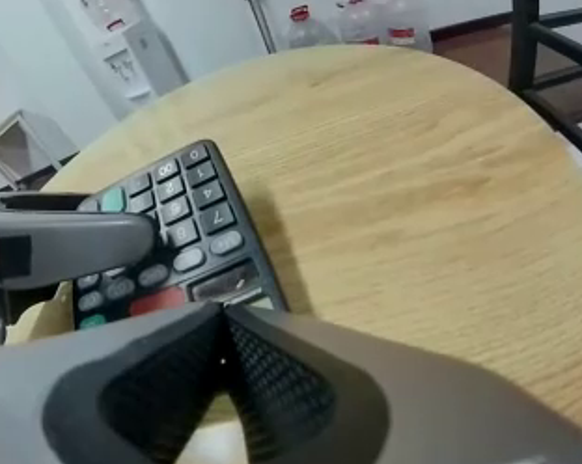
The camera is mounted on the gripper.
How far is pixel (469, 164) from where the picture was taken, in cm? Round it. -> 18 centimetres.
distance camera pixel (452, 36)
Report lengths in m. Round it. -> 1.57 metres.
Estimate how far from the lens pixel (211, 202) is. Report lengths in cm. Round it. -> 15 centimetres.
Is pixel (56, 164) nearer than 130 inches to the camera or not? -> Yes.
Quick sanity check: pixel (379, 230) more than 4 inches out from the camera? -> Yes.
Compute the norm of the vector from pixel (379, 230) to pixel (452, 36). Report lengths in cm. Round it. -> 219 centimetres.
